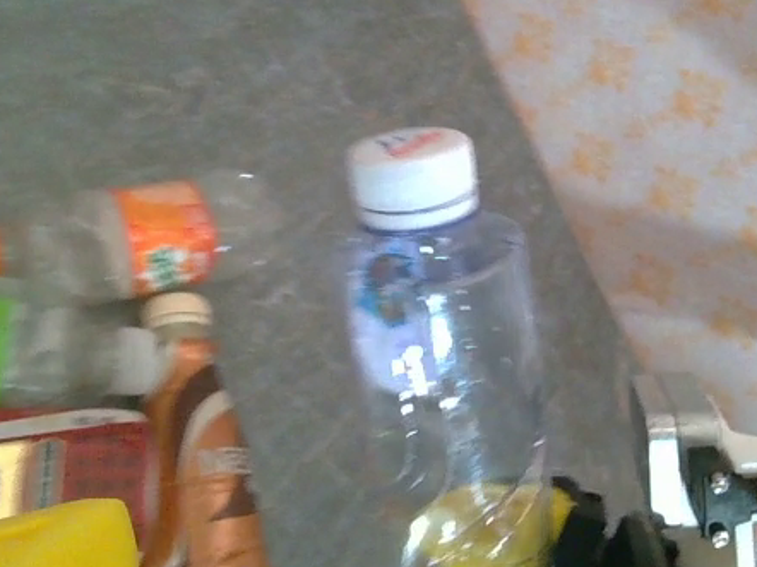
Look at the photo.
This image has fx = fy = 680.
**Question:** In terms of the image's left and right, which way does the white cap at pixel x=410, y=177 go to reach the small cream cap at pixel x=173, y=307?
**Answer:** left

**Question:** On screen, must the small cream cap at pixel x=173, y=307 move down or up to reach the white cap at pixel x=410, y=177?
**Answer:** up

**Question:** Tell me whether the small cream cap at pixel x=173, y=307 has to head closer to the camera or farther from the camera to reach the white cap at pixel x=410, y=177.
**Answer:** closer

